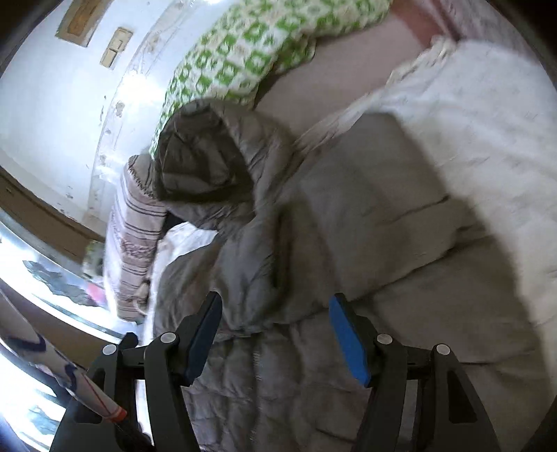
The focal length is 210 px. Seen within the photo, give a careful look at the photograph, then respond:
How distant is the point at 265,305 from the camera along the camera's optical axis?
0.688 ft

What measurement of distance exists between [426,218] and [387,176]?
0.175 feet

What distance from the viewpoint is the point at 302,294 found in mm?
194

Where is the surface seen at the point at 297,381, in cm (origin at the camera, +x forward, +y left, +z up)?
(17.2, -2.1, -13.5)

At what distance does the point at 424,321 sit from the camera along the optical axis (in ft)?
0.38

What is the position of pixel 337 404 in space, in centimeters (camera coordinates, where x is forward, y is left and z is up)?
(13.0, -5.0, -13.3)

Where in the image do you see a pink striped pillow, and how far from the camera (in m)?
(136, 236), 0.648 m

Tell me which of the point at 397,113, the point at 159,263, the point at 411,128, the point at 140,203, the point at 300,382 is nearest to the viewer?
the point at 300,382

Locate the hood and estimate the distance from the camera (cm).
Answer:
(198,156), 38.0 cm

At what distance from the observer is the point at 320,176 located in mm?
233

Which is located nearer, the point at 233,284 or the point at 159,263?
the point at 233,284

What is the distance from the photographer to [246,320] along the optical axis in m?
0.23

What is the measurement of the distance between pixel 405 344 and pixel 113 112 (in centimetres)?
105.8

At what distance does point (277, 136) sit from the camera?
325mm

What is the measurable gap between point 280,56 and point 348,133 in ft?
0.72

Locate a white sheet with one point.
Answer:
(487,122)

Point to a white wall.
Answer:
[52,104]

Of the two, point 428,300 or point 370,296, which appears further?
point 370,296

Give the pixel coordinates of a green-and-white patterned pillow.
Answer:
[244,52]

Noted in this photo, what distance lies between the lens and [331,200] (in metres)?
0.20

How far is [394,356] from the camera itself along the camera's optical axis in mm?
60

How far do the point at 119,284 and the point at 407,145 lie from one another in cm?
101.4
